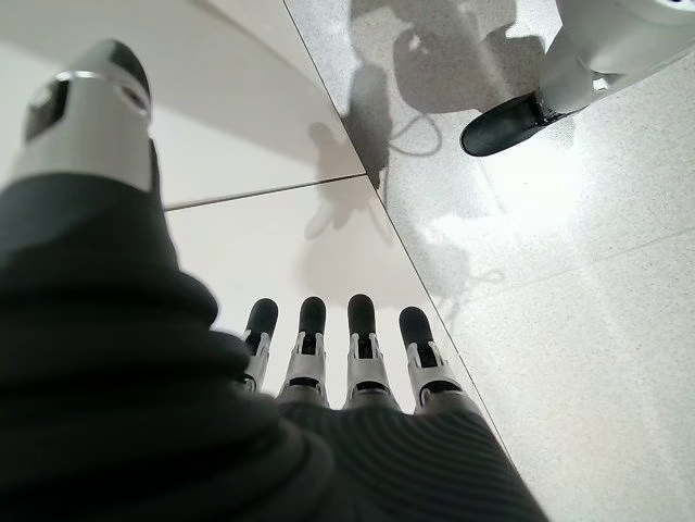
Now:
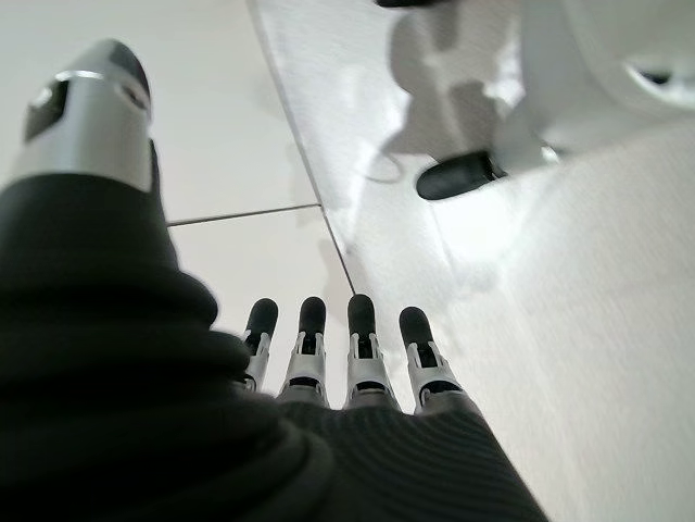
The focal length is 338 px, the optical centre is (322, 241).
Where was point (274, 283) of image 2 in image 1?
[334, 245]
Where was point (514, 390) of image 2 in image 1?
[583, 339]
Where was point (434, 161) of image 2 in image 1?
[479, 114]
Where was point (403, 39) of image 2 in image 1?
out of view
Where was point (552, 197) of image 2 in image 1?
[612, 135]
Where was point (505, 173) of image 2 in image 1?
[556, 114]
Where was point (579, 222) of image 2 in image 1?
[645, 158]
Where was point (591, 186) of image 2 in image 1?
[656, 117]
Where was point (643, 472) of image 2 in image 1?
out of view
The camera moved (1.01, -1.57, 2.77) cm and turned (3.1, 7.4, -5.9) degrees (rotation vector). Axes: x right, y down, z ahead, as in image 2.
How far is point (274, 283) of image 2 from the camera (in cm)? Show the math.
In image 1: (334, 245)
Lens distortion: small
Corrected for the turn = (334, 245) rotated by (-3.1, -7.4, 5.9) degrees = (289, 262)
Parallax in y = 262 - 283 = -21 px
Pixels from centre = 262 - 241 = 21 px
Depth = (focal length * move down - pixels from centre * move ahead) / parallax = (338 * (-1.57) - 21 * 2.77) / (-21) = (-530.66 - 58.17) / (-21) = -588.83 / (-21) = 28.0 cm
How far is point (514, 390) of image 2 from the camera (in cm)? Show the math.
In image 1: (583, 339)
Lens distortion: too large to triangulate
Depth by eye ~ 53.8 cm
